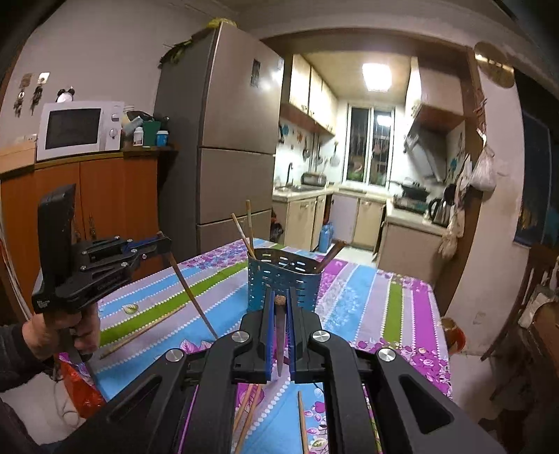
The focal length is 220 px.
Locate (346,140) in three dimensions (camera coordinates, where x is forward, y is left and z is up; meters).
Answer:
(3.032, -1.061, 1.526)

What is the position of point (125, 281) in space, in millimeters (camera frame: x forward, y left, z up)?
(155, 138, -39)

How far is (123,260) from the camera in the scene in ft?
0.550

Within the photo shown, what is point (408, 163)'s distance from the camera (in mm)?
2646

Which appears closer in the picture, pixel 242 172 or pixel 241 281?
pixel 241 281

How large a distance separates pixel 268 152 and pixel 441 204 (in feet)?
4.252

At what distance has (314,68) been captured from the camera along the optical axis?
6.241ft

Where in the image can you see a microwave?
[80, 127]

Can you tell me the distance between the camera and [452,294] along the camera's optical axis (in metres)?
0.995

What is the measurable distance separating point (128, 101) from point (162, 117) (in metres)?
0.331

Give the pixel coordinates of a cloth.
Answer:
[154,338]

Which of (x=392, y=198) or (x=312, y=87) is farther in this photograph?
(x=392, y=198)

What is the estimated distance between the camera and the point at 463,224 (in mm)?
940

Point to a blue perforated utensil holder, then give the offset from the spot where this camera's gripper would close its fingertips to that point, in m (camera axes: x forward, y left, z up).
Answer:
(283, 279), offset (0.237, -0.007, -0.035)

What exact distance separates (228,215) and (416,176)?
2856 mm

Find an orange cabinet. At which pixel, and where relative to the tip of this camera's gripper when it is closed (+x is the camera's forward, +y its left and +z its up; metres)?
(104, 195), offset (0.547, 0.733, 0.214)

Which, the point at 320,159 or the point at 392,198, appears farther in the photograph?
the point at 320,159

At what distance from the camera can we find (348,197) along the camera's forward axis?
2831 millimetres

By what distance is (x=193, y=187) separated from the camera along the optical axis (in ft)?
2.919

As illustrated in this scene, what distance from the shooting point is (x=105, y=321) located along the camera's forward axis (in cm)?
32.1

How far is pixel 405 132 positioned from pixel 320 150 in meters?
1.404
